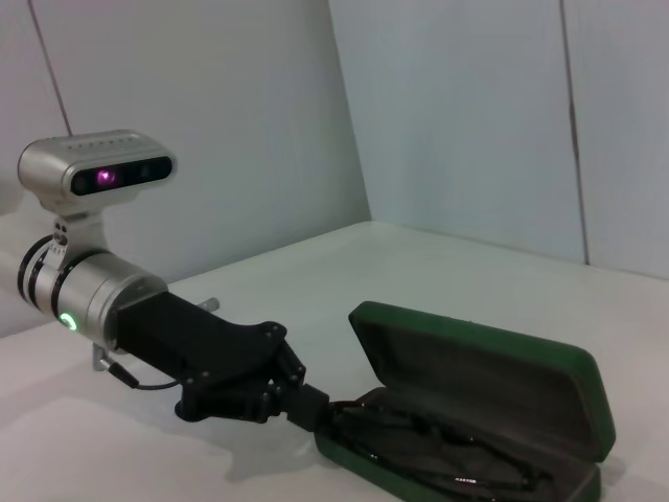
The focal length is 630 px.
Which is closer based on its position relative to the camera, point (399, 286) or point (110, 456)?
point (110, 456)

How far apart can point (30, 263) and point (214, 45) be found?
49.3 cm

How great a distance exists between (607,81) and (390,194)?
0.395m

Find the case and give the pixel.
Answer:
(492,386)

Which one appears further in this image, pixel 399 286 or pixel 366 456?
pixel 399 286

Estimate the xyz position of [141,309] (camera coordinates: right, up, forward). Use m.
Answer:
(-0.120, -0.034, 0.383)

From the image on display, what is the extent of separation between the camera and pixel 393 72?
78.9 cm

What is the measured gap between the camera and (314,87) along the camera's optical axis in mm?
898

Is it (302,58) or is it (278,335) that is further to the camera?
(302,58)

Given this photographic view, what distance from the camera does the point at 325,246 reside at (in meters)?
0.860

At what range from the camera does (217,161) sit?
84.6cm

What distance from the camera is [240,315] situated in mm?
666

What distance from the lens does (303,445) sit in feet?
1.367

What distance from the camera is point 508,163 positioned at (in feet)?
2.162

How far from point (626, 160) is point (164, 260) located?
1.857ft

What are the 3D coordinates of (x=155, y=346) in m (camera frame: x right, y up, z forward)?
(-0.107, -0.054, 0.366)

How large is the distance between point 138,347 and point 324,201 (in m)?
0.590

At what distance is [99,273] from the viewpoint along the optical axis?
1.285 ft
